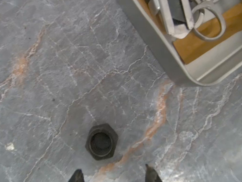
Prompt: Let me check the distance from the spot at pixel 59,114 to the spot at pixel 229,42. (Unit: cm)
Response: approx 13.6 cm

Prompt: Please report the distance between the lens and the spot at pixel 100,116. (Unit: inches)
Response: Depth: 4.8 in.

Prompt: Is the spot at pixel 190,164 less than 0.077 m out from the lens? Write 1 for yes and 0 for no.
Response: 0

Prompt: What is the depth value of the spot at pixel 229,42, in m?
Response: 0.120 m or so.

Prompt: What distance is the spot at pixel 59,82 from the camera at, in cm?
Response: Around 12.1 cm.

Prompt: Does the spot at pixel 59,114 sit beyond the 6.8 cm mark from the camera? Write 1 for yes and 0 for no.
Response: 1

